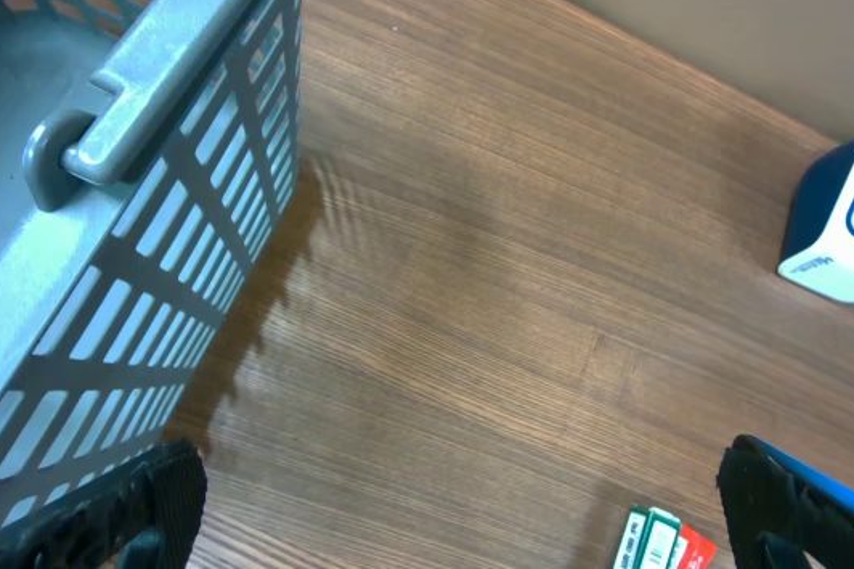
In the gripper's own frame, the basket at pixel 127,94's up/down displacement from the approach line is 6.0 centimetres up.
Relative to my fingers, the basket at pixel 127,94 is on my left.
The remaining forward travel before the fingers are even with the basket at pixel 127,94 is 4.3 centimetres.
